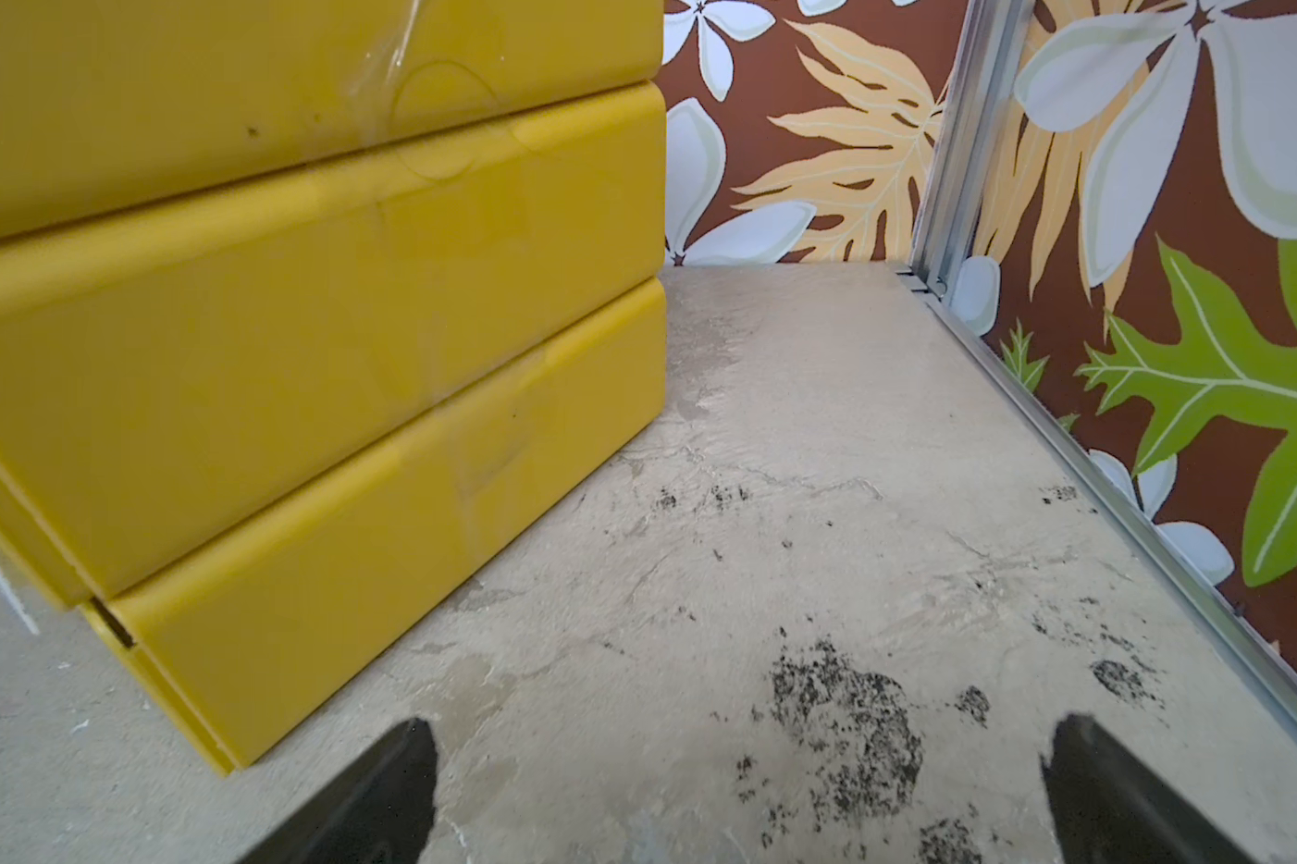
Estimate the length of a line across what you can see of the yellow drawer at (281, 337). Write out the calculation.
Real size ≈ 6.8 cm
Edges: (244, 183), (315, 474)
Size in the image = √((315 - 244)² + (474 - 183)²) = 300 px
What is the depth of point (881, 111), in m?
0.481
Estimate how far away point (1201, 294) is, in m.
0.328
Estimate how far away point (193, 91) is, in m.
0.115
